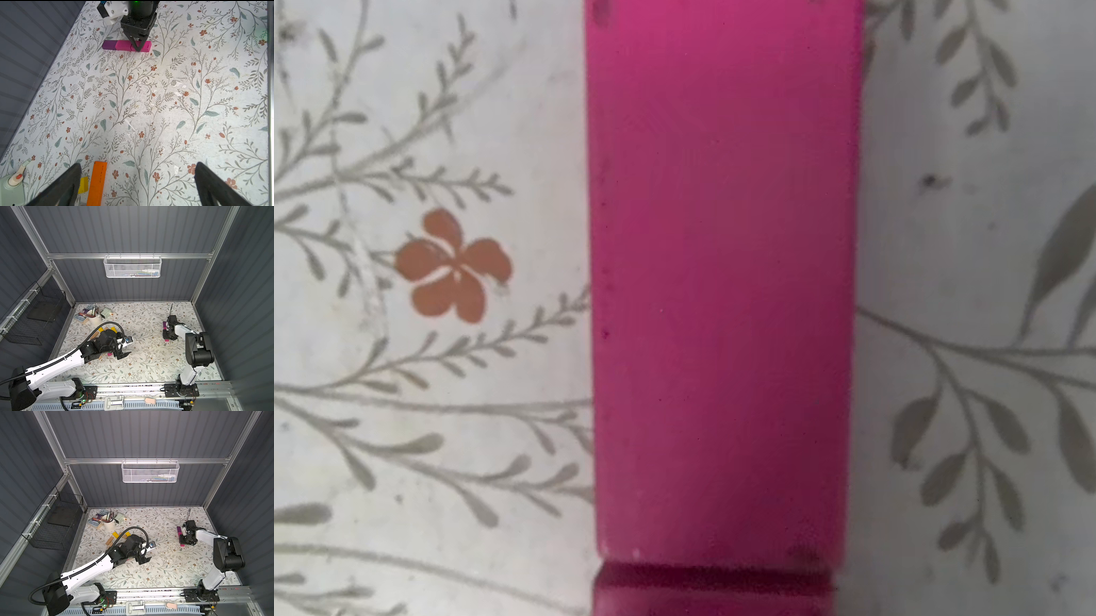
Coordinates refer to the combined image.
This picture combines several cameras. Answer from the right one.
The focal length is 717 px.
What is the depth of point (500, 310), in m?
0.10
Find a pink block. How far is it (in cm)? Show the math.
Position in the image: (725, 264)
Endpoints: (592, 270), (853, 270)
Size in the image = 853 − 592 = 261 px
True size ≈ 2.8 cm
Distance = focal length × true size / size in the image = 717 × 2.8 / 261 = 7.7 cm
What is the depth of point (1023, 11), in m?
0.08
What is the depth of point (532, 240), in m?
0.09
